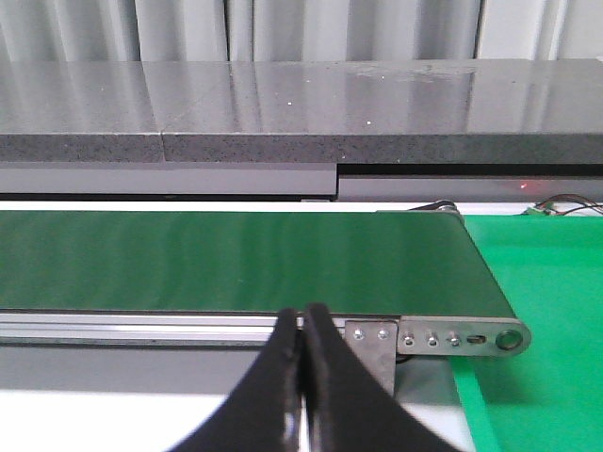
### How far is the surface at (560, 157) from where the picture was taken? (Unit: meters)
approximately 0.57 m

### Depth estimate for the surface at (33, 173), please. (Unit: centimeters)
approximately 62 cm

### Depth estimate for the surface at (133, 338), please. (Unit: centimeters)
approximately 31 cm

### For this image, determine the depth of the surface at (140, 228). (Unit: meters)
approximately 0.41 m

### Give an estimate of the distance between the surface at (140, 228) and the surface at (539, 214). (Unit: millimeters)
approximately 441 mm

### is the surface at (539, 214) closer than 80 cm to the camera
yes

